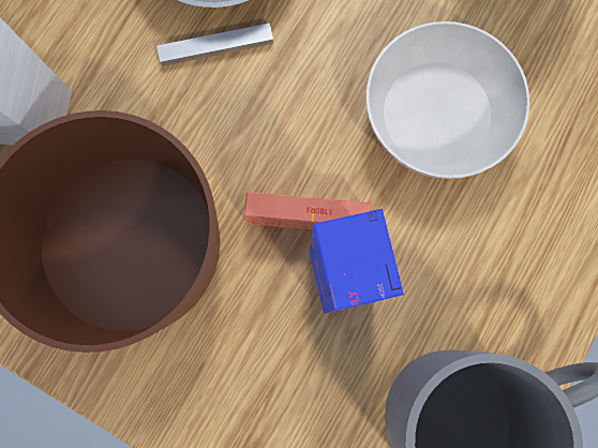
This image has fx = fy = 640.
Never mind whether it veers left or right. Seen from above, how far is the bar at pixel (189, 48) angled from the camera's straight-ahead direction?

77 deg.

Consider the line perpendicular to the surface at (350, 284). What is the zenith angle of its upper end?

0 deg.

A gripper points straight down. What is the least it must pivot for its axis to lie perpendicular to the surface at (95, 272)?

0 deg.

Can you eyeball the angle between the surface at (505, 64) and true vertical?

15 deg.

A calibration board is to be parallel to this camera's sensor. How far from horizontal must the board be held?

9 deg.

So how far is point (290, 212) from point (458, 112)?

13.6 cm.

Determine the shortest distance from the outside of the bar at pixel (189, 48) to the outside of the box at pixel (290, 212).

10.6 cm.

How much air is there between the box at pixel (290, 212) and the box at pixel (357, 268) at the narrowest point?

0.4 cm.

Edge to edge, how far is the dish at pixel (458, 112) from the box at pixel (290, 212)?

3.1 cm.

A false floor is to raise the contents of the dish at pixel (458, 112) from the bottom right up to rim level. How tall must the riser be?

3.1 cm.

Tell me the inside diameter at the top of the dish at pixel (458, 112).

9.9 cm.

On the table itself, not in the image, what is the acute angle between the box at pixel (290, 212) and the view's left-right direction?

5 deg.

